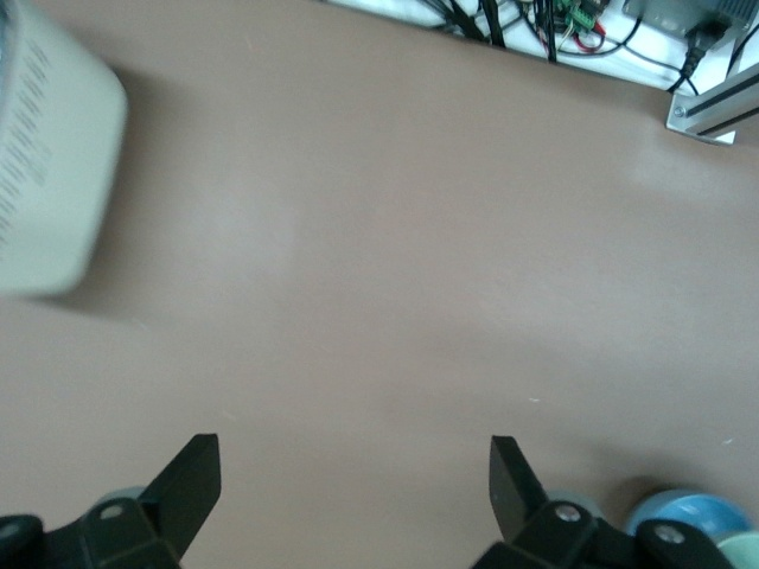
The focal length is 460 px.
Q: to reach the pale toaster at (x=48, y=166) the gripper should move how much each direction in its frame
(Unit: cm) A rough figure will do. Answer in JSON. Count right and up and forward as positive.
A: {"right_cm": -27, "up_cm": 15, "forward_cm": 23}
